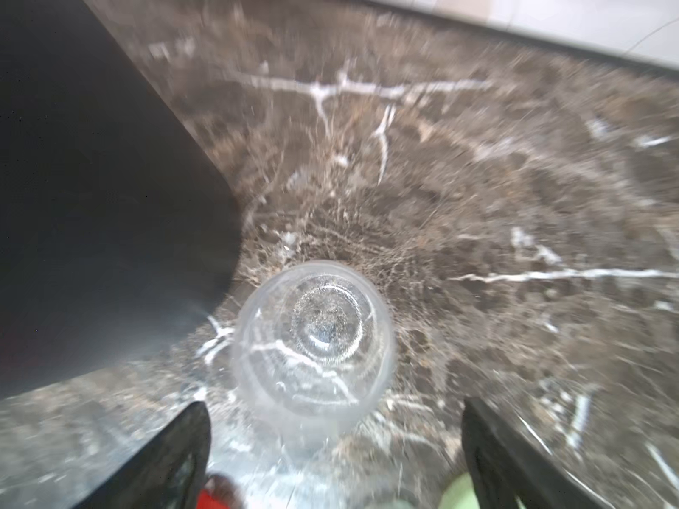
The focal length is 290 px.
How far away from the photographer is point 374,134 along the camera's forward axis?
0.261m

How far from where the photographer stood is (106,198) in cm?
10.5

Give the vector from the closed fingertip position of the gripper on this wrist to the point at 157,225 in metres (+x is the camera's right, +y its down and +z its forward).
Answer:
(-0.087, -0.063, 0.040)

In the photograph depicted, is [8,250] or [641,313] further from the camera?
[641,313]

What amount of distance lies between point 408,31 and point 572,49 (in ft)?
0.530

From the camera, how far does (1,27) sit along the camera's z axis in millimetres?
69

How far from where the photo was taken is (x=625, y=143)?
0.860ft

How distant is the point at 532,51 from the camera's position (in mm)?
279

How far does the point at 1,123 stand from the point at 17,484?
0.948ft

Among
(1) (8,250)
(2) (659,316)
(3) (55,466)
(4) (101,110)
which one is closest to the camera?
(1) (8,250)

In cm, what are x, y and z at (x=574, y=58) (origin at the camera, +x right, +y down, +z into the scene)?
(22.7, -17.7, 27.8)

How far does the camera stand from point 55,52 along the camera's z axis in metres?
0.083

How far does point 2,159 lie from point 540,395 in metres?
0.316

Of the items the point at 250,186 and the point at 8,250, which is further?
the point at 250,186

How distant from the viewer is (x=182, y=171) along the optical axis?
15.4 centimetres

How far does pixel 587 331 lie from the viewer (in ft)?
0.771

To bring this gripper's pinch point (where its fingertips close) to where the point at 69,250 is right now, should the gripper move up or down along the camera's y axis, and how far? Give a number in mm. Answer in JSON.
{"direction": "up", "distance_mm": 52}

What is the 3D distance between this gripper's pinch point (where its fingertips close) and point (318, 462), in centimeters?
15.8

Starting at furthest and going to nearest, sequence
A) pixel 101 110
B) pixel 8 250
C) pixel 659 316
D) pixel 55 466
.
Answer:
pixel 659 316, pixel 55 466, pixel 101 110, pixel 8 250

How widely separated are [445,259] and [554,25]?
0.262 metres

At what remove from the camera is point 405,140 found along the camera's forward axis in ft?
0.854

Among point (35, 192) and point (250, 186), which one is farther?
point (250, 186)

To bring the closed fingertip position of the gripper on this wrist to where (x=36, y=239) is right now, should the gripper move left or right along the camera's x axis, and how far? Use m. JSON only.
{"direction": "left", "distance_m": 0.091}

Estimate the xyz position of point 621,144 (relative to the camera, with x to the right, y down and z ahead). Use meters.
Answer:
(0.256, -0.093, 0.262)

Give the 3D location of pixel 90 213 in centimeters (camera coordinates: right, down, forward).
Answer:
(-8.9, -1.3, 9.9)

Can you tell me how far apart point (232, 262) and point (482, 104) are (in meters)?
0.261

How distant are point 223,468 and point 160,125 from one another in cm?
22.5
